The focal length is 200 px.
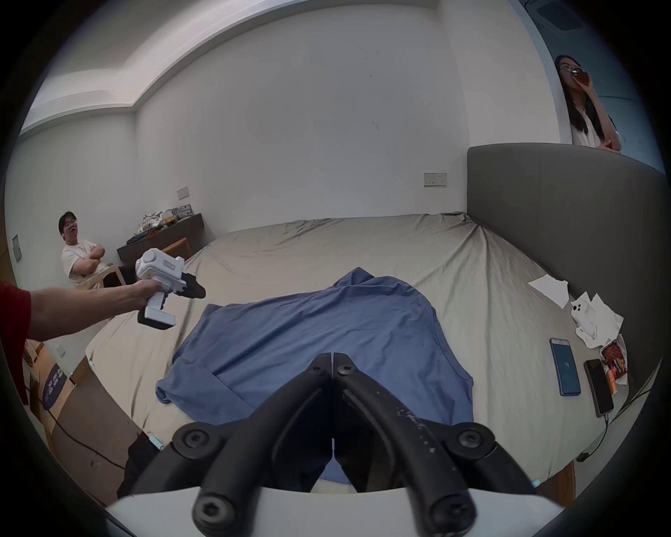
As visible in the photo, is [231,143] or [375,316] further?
[231,143]

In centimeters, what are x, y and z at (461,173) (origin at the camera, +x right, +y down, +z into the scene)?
(89.7, -68.5, 112.7)

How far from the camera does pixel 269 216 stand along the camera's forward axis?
1490 mm

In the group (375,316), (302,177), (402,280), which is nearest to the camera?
(375,316)

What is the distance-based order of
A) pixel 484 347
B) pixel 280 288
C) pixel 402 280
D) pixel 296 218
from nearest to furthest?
pixel 484 347 < pixel 402 280 < pixel 280 288 < pixel 296 218

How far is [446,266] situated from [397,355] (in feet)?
1.43

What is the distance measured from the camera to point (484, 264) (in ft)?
2.03

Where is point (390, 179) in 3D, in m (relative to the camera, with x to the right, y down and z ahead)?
(0.374, -0.615, 1.247)

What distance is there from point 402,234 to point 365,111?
34.73 inches

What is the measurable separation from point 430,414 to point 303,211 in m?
1.43

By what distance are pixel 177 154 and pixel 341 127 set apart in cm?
155.8

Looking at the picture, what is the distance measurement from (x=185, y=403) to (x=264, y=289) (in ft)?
1.50

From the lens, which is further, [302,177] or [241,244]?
[302,177]

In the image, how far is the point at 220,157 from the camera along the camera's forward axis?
128.2 centimetres

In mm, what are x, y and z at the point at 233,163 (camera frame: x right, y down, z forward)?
(-819, -841, 1305)

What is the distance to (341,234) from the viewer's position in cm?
109.2

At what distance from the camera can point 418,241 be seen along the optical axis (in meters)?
0.88

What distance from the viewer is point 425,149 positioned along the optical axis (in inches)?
43.49

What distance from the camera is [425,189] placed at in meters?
1.24

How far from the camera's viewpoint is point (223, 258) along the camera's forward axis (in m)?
1.02

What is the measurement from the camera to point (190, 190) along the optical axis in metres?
1.45

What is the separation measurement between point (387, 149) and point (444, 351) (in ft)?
4.17

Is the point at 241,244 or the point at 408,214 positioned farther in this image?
the point at 408,214
